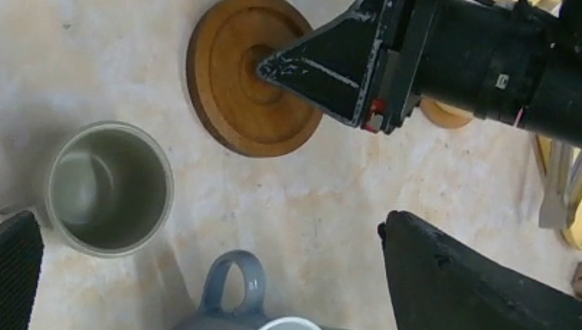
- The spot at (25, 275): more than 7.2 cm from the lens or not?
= yes
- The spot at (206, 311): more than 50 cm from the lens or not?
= no
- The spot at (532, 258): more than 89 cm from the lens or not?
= no
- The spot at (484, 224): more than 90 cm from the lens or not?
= no
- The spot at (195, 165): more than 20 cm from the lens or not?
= yes
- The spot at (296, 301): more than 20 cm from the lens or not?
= yes
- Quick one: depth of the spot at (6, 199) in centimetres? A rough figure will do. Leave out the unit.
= 31
